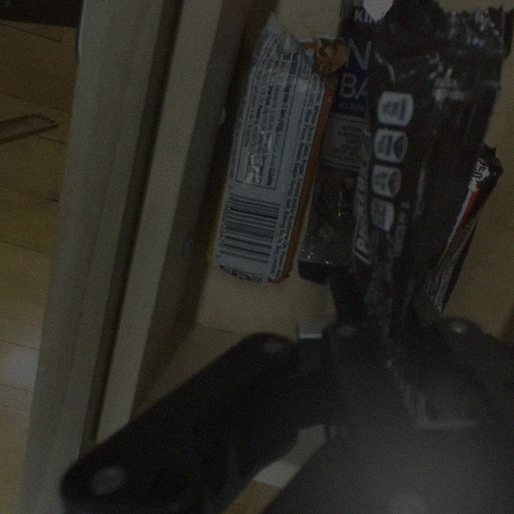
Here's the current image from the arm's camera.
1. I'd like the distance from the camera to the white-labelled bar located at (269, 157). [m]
0.234 metres
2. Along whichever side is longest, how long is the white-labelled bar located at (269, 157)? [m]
0.115 metres
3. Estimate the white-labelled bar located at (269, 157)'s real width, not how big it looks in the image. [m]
0.039 metres
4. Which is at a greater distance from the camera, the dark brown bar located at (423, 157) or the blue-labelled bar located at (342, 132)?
the blue-labelled bar
